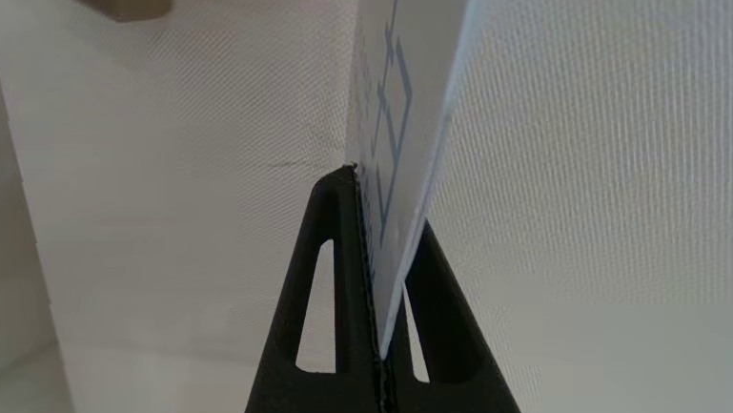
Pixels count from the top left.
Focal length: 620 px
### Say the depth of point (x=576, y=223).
17.3 centimetres

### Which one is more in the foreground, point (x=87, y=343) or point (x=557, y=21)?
point (x=557, y=21)

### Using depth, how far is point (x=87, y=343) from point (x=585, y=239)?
36.0 centimetres

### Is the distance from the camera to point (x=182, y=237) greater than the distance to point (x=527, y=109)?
yes

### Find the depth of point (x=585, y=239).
17.5 centimetres

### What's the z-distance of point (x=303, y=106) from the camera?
19.8 centimetres

